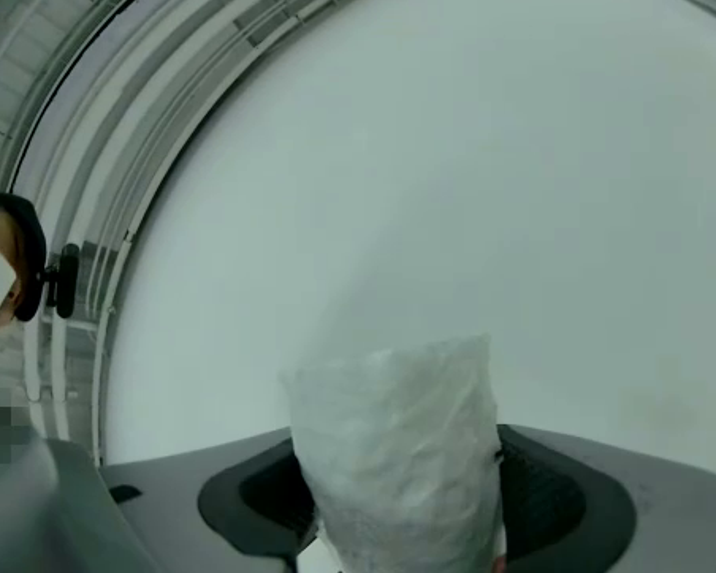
Question: How much distance separates the camera from pixel 385,325?
Answer: 293 millimeters

Question: What's the z-distance of pixel 594,369 from the camera?
Answer: 174 millimeters

Question: Looking at this photo, what's the depth of pixel 423,219?
Answer: 311 millimeters

Question: Judge whether pixel 222,344 lies more than 200 millimeters away from the camera.
Answer: Yes

Question: Can you tell me whether pixel 290,217 or pixel 623,288 is closer to the camera?
Answer: Pixel 623,288

Question: Estimate the true distance between pixel 222,344 and pixel 290,217.
Answer: 258 millimeters

Question: What's the depth to pixel 349,223?
Answer: 361 millimeters

